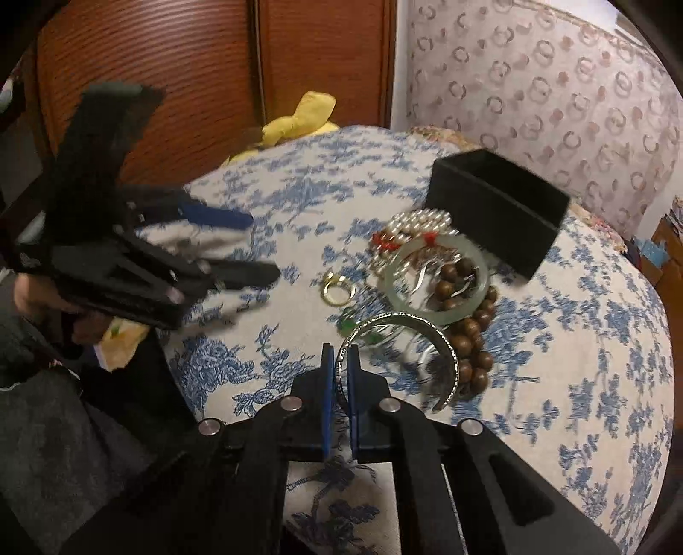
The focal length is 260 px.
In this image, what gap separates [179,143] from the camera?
24.06 inches

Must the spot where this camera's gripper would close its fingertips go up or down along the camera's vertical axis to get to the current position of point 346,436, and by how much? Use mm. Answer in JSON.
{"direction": "down", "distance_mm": 39}

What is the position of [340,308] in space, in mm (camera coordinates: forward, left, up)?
(173, 0, -13)

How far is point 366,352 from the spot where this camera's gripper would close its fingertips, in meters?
0.026

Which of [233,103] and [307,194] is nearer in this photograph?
[307,194]

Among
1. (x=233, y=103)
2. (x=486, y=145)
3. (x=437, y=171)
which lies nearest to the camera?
(x=437, y=171)

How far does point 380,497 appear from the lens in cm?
9.7

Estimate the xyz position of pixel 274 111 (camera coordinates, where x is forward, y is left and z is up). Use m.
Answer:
(0.752, 0.230, 0.622)

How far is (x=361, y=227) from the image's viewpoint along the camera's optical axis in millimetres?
230

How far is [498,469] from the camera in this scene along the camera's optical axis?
1.77 inches

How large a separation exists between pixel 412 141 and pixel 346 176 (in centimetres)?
21.0

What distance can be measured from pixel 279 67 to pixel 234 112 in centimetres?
22.5

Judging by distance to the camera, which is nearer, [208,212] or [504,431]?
[504,431]

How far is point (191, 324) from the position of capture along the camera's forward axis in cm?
16.1

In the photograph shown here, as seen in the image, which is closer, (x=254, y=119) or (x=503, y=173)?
(x=503, y=173)

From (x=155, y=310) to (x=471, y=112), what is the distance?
2.285 meters

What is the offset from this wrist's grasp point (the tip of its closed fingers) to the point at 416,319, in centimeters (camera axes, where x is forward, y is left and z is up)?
(0.3, -3.9, 2.0)

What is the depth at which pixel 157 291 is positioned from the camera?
0.096 meters

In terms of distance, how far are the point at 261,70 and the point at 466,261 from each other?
0.896 m

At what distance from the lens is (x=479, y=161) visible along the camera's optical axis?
0.264 meters

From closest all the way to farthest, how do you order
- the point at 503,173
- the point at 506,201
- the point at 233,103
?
the point at 506,201, the point at 503,173, the point at 233,103

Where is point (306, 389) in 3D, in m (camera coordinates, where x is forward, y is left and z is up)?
(0.084, 0.011, -0.034)

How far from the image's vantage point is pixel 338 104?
0.941 meters

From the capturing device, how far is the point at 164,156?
59.3 cm

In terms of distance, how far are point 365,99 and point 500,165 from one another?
1.094m

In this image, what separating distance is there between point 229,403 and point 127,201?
0.147 m

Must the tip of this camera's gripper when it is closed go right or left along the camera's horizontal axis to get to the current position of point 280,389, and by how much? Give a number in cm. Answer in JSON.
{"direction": "left", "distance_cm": 3.4}
